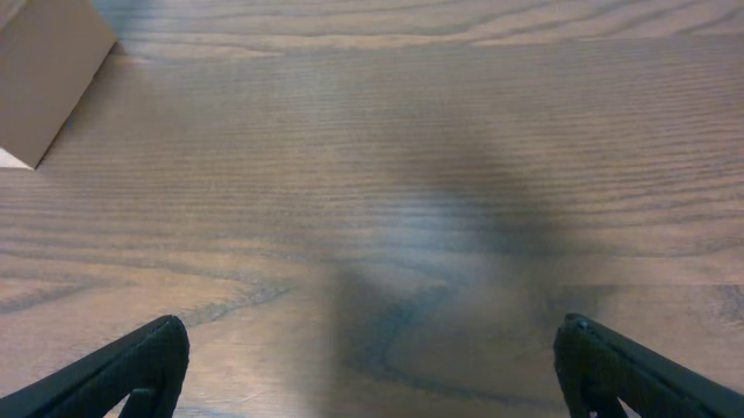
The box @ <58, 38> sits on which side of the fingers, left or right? Left.
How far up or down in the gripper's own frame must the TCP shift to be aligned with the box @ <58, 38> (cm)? Up: 7.0cm.
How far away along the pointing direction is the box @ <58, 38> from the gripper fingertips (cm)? 21.1cm.
